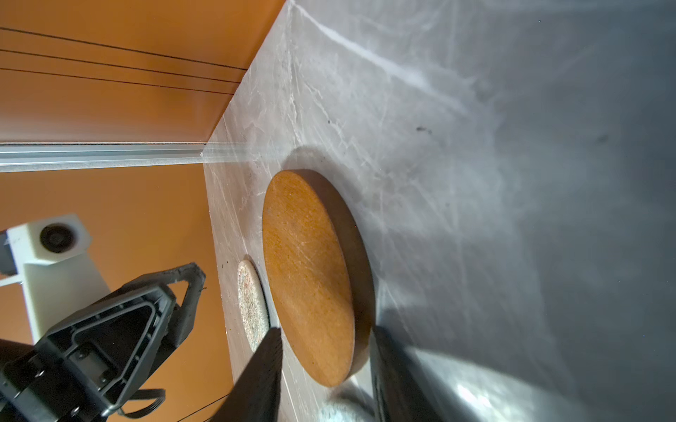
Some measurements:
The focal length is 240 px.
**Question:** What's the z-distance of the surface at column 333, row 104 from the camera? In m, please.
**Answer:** 0.10 metres

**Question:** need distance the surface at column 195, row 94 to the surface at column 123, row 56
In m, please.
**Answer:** 0.09 metres

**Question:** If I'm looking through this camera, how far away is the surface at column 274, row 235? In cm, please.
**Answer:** 15 centimetres

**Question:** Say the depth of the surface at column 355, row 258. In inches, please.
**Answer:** 4 inches

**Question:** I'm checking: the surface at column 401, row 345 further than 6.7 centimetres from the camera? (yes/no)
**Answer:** yes

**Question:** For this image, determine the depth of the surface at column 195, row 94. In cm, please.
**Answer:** 31 centimetres

